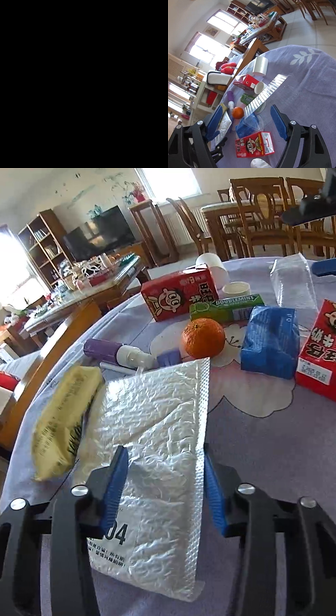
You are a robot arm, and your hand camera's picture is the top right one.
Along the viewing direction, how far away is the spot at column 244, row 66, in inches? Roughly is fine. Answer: 38 inches or so.
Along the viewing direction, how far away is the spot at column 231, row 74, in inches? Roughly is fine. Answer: 44 inches or so.
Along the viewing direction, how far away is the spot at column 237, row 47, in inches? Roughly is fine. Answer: 107 inches or so.
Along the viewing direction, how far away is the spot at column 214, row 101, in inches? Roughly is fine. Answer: 45 inches or so.
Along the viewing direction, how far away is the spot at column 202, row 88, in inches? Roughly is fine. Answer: 38 inches or so.
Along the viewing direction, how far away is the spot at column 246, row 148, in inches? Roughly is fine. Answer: 5 inches or so.
